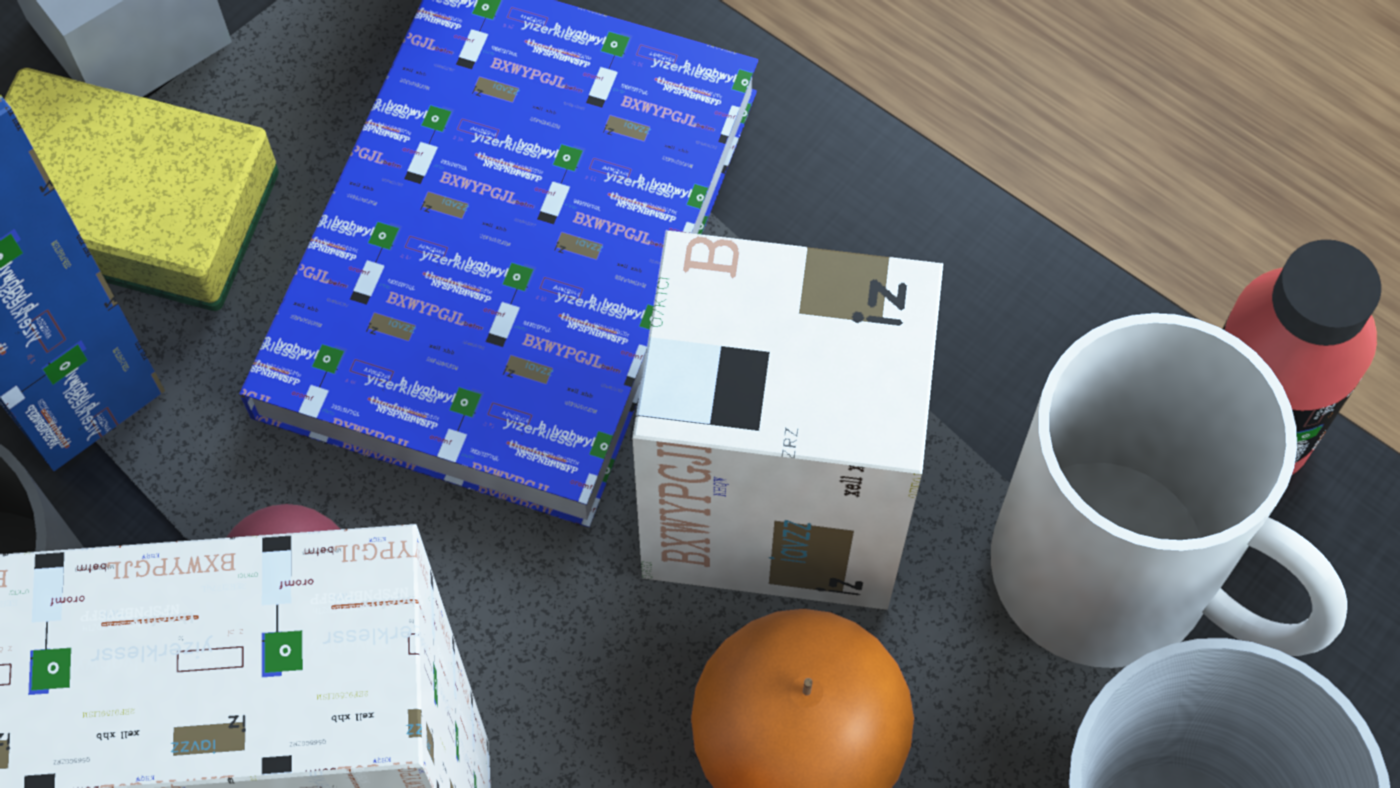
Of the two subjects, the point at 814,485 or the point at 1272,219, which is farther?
the point at 1272,219

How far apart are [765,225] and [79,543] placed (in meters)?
0.265

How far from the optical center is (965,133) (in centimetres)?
154.9

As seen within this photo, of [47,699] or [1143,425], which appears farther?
[1143,425]

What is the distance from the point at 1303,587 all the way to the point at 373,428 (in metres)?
0.319

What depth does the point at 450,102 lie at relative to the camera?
0.789 meters

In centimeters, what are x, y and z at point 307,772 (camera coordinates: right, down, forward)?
(-9.1, 8.7, 50.5)

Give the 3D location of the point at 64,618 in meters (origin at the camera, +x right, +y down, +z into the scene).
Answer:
(-0.151, 0.053, 0.520)

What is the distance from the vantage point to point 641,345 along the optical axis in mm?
750

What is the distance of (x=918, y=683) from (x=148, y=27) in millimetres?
359

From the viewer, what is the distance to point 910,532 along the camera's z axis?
74.6 centimetres

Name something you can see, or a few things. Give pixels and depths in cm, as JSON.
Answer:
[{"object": "book", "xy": [503, 248], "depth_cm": 76.5}, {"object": "sponge", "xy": [149, 183], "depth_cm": 76.7}]

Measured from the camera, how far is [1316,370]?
0.679 m

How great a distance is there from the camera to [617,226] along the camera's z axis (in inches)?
30.26

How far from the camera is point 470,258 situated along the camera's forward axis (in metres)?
0.763

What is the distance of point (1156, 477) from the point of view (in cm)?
74.7

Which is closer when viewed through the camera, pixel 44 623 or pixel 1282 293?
pixel 44 623

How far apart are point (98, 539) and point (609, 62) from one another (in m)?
0.247
